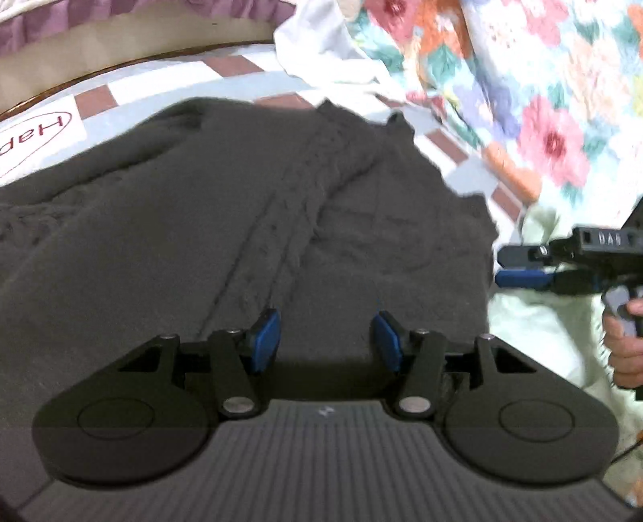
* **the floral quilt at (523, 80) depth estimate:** 0.375 metres.
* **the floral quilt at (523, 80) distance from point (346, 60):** 0.319 metres.
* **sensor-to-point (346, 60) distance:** 0.451 metres.
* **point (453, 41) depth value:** 0.427 metres.
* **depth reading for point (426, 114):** 0.463 metres.
